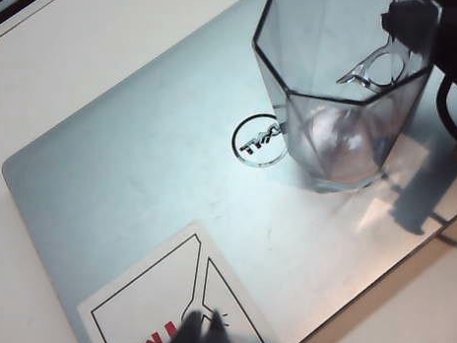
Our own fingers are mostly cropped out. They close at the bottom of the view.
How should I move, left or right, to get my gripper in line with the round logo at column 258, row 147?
Right.
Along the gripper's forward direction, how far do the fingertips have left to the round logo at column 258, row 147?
19.6 cm.
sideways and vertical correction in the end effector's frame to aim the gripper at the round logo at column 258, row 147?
Right by 1.4 cm, then down by 6.4 cm.
